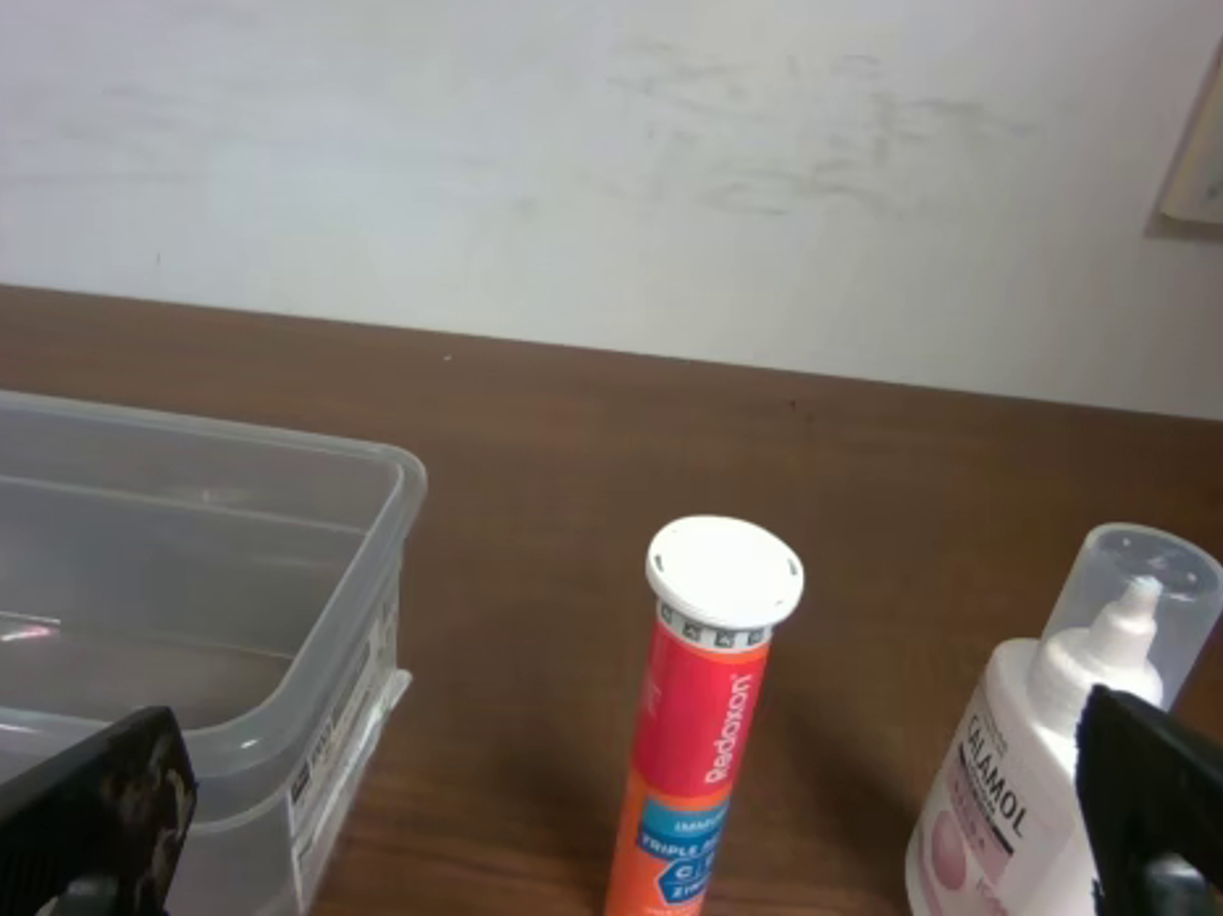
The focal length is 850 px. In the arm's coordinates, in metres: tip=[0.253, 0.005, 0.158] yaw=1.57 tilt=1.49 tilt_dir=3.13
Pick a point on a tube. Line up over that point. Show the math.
Tube: pixel (699, 733)
Where the gripper would land: below the picture
Offset right in the picture: about 0.030 m
Offset up in the picture: about 0.072 m
Picture right, in the arm's axes = (cos(yaw), sin(yaw)) = (cos(1.57), sin(1.57)) = (0.001, 1.000)
Picture up, in the arm's axes = (-sin(yaw), cos(yaw)) = (-1.000, 0.001)
Move = offset right * picture right + offset up * picture up = 0.030 * (0.001, 1.000) + 0.072 * (-1.000, 0.001) = (-0.072, 0.030) m
Goal = tip + move = (0.253, 0.005) + (-0.072, 0.030) = (0.181, 0.035) m
Length of the move = sqrt((-0.072)^2 + 0.030^2) = 0.078 m
Lined up before the move (within 0.02 m)? 0.078 >= 0.02, so no
